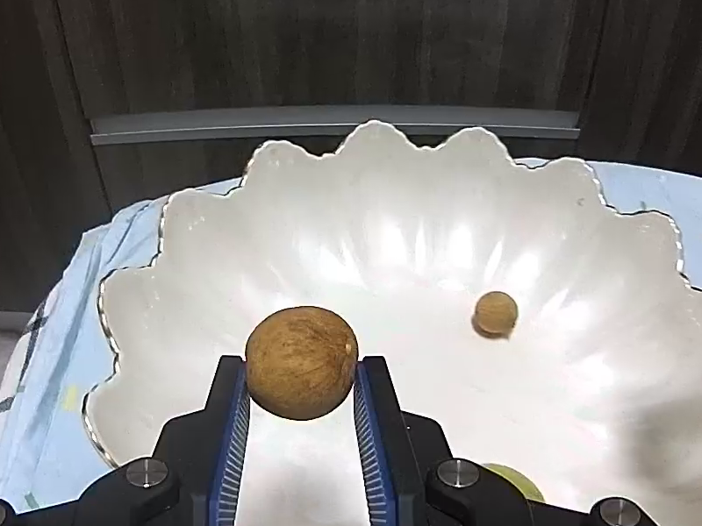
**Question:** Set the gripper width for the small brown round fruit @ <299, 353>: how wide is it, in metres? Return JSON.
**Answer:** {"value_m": 0.024}

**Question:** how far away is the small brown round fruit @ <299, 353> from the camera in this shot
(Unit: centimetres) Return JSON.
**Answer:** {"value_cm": 11.2}

